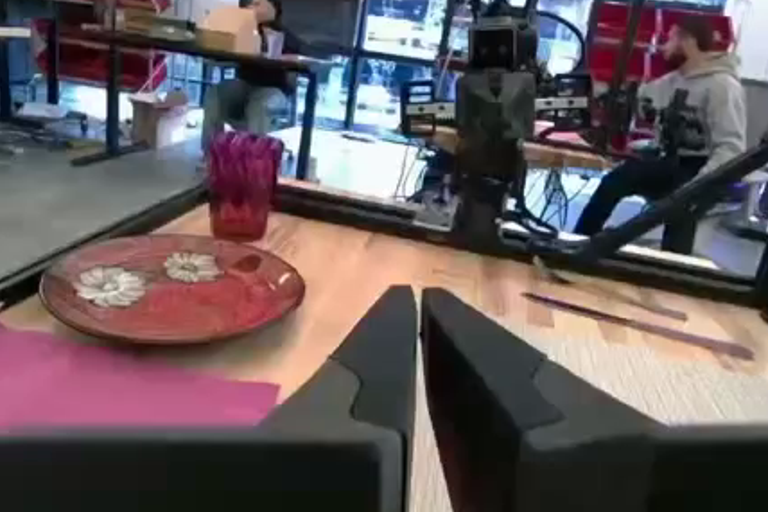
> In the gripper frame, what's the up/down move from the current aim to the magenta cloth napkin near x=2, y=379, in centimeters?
17.7 centimeters down.
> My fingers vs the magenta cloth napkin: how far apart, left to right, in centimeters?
25.7 centimeters left.
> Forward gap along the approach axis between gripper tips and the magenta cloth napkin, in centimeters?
22.6 centimeters.
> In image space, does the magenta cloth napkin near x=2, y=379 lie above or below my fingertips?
Below.
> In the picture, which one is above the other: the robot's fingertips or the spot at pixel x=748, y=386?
The robot's fingertips.
